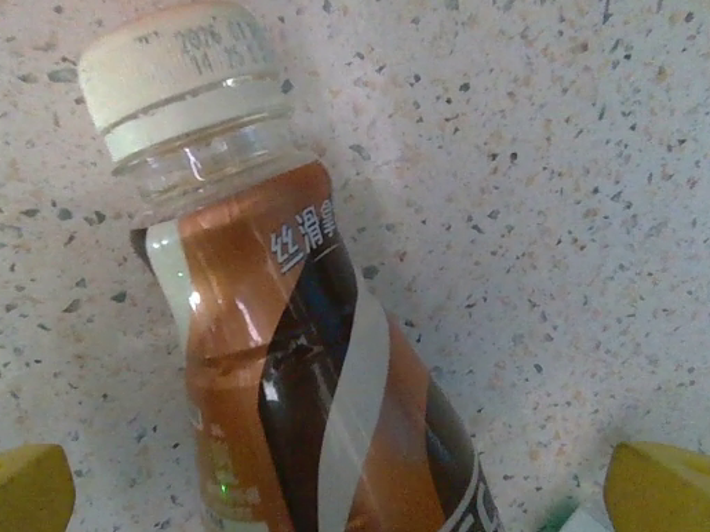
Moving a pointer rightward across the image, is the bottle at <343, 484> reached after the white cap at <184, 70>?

yes

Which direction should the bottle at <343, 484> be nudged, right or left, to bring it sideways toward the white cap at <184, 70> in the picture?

left

